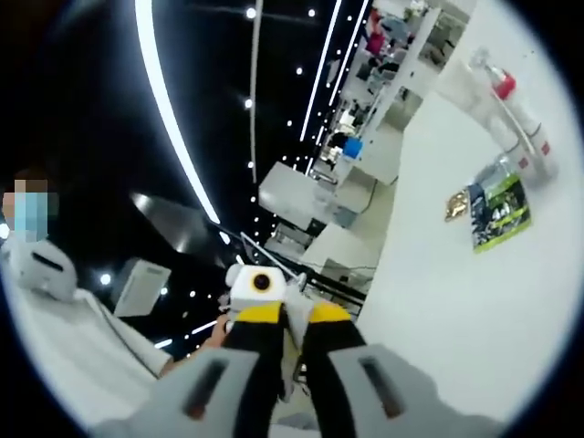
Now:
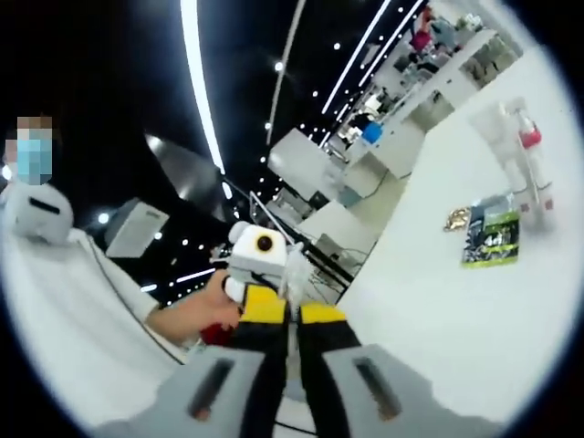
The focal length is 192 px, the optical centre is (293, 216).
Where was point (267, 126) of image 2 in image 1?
[250, 165]
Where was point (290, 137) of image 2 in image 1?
[275, 171]
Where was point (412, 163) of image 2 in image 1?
[398, 165]
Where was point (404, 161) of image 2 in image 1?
[390, 167]
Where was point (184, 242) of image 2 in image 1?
[192, 294]
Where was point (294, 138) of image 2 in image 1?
[279, 171]
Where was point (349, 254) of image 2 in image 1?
[358, 272]
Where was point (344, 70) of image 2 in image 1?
[312, 93]
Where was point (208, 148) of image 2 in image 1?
[197, 197]
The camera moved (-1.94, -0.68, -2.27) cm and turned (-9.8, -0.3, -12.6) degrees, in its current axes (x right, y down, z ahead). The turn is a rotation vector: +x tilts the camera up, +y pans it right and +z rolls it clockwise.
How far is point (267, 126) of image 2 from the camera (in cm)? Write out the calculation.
In image 1: (250, 165)
Lens distortion: too large to triangulate
Estimated depth ≈ 379.1 cm
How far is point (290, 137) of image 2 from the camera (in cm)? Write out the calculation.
In image 1: (275, 171)
Lens distortion: small
Without the rotation = (275, 171) rotated by (9.8, 0.3, 12.6) degrees = (290, 132)
Parallax in y = 132 - 137 = -5 px, too small to triangulate
Estimated depth ≈ 438.6 cm
